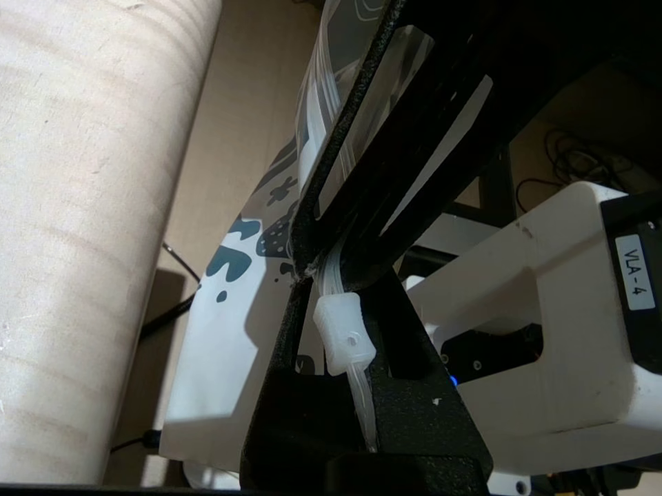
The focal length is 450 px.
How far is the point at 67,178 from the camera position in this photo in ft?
0.66

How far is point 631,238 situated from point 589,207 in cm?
3.0

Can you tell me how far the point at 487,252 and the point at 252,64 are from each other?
1.20 m

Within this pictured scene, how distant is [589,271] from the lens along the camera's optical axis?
260 millimetres

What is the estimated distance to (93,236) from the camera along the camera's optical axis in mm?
200

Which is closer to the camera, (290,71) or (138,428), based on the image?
(138,428)

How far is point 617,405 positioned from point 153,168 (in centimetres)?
27.5

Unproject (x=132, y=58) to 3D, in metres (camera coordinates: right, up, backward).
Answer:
(-0.107, 0.102, -0.235)

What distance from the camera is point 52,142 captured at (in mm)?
205

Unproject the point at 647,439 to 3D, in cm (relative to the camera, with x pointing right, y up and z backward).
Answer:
(18.4, -11.2, -27.1)

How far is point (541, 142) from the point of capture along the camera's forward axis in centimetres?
163.0

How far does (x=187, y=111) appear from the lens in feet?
0.84

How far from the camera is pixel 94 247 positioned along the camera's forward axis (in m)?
0.20

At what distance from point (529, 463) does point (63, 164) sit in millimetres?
391

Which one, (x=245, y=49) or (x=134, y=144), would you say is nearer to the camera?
(x=134, y=144)

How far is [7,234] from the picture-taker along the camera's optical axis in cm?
18.3

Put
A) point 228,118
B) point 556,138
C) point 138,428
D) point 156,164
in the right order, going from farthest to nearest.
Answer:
point 556,138
point 228,118
point 138,428
point 156,164

